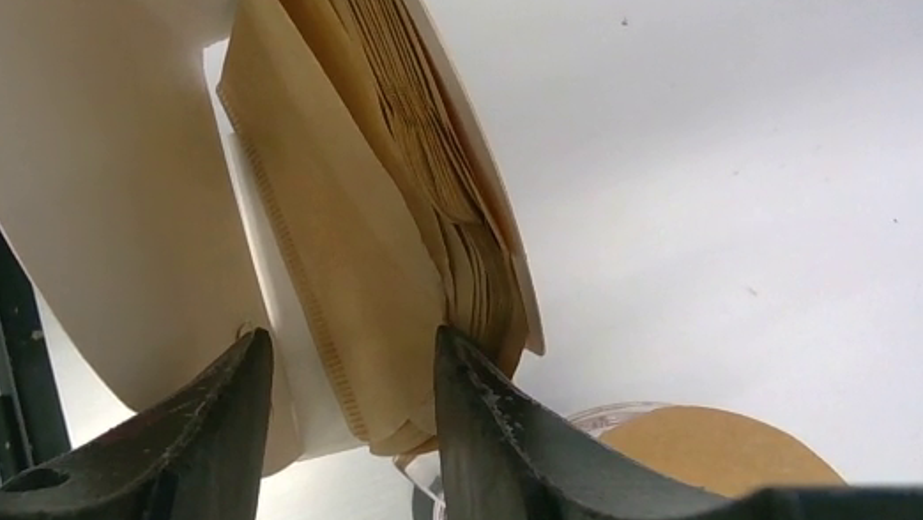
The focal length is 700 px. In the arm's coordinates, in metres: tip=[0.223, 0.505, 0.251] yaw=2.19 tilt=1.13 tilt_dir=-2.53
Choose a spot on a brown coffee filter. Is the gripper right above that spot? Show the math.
Brown coffee filter: at (727, 453)
Spot straight below the gripper: (346, 398)
Offset right in the image: about 0.083 m
Offset up in the image: about -0.022 m
Image right, in the arm's axes = (cos(yaw), sin(yaw)) = (cos(2.19), sin(2.19)) = (-0.580, 0.814)
Image up, in the arm's axes = (-sin(yaw), cos(yaw)) = (-0.814, -0.580)
Move = offset right * image right + offset up * image up = 0.083 * (-0.580, 0.814) + (-0.022) * (-0.814, -0.580) = (-0.030, 0.080) m
New position = tip + move = (0.223, 0.505) + (-0.030, 0.080) = (0.193, 0.585) m
Distance to move = sqrt((-0.030)^2 + 0.080^2) = 0.085 m
Lined up (within 0.02 m)? 0.085 >= 0.02, so no
